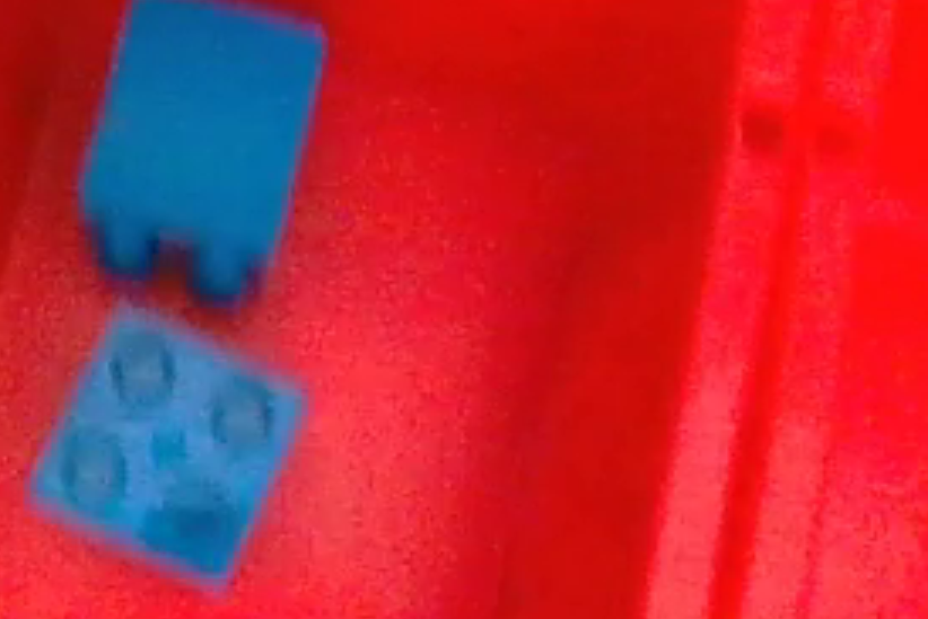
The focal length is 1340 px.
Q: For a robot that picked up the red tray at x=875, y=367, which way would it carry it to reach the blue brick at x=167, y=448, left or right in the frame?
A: left
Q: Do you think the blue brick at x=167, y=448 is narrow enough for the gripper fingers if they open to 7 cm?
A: yes
